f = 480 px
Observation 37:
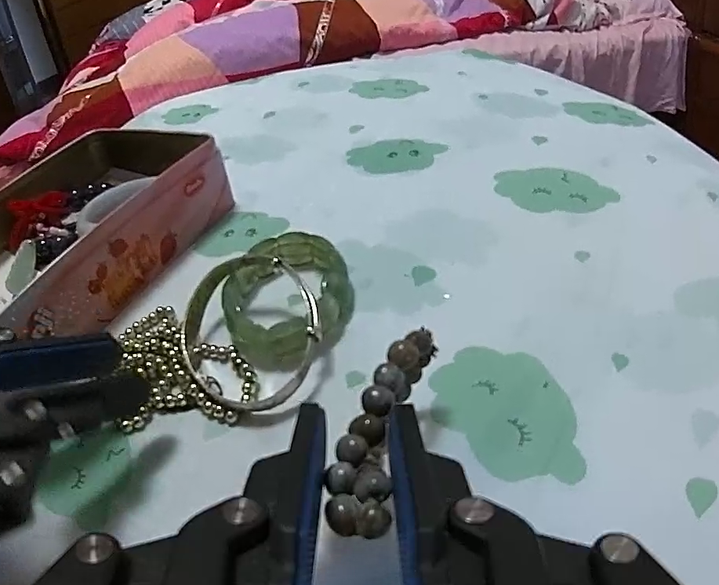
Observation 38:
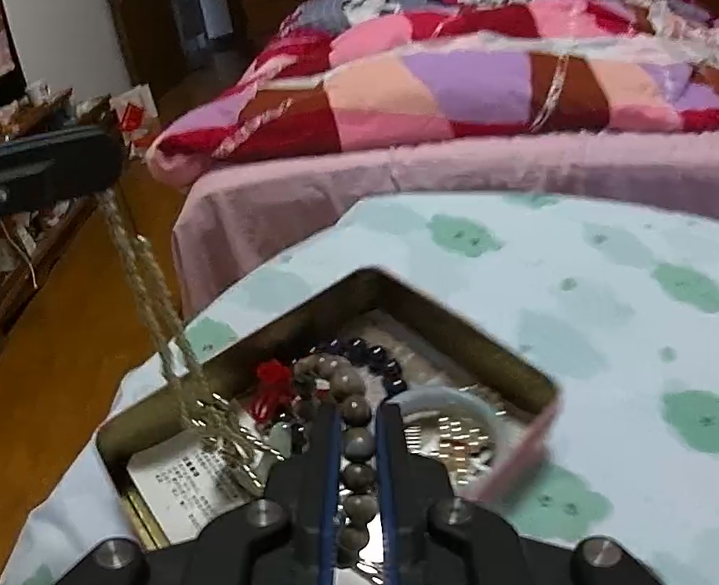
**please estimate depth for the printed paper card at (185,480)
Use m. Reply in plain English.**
It's roughly 0.236 m from the lens.

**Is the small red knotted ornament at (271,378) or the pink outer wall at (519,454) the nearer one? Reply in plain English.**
Closer: the pink outer wall

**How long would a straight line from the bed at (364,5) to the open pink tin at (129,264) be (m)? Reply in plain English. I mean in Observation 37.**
It's about 1.015 m.

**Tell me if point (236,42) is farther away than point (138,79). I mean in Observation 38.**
yes

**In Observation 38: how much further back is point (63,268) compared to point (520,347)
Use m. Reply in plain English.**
1.274 m.

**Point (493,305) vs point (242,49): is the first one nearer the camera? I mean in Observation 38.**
yes

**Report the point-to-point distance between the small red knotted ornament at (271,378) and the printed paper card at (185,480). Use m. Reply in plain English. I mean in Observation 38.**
roughly 0.076 m

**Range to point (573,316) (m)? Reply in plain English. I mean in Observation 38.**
It's roughly 0.305 m from the lens.

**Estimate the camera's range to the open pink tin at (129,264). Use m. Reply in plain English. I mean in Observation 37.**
Somewhere near 0.231 m.

